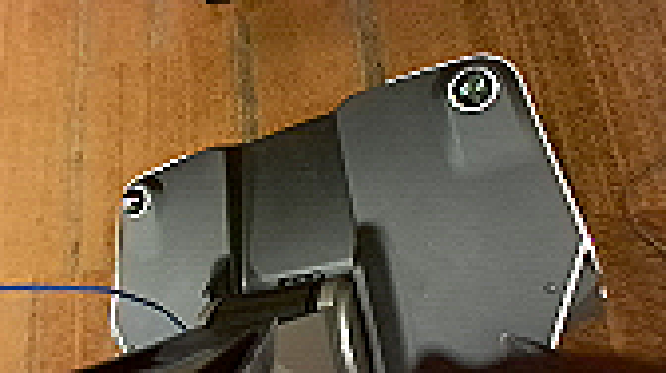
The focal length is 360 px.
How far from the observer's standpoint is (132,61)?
3.573 feet

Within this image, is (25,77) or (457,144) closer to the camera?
(457,144)

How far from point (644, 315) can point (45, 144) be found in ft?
5.268

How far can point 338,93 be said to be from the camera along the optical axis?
0.787m

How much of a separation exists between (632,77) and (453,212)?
45.0cm

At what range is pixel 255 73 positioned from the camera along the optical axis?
0.888 m

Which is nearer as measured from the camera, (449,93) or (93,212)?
(449,93)

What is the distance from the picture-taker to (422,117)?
1.449ft

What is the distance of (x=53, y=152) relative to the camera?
1.163 m

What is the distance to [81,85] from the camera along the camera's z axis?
3.823 ft

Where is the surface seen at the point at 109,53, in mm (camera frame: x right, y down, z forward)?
(-714, -425, 1140)

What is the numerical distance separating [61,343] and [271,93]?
0.954m

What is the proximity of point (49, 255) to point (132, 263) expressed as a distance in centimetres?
77.1

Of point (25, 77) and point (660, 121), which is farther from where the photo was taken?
point (25, 77)

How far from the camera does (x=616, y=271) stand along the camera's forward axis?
57.1 centimetres

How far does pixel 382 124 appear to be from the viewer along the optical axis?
45.9 centimetres

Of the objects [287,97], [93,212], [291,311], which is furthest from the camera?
[93,212]

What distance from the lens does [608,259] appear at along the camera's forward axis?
0.577m

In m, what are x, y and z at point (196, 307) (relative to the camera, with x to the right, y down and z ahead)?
(-0.190, 0.169, 0.499)

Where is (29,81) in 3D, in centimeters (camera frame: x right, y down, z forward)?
(-108.4, -37.7, 127.7)

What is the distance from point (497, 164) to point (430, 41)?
1.376 ft

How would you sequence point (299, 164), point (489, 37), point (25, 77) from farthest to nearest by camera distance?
point (25, 77), point (489, 37), point (299, 164)

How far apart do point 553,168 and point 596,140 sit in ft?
0.985
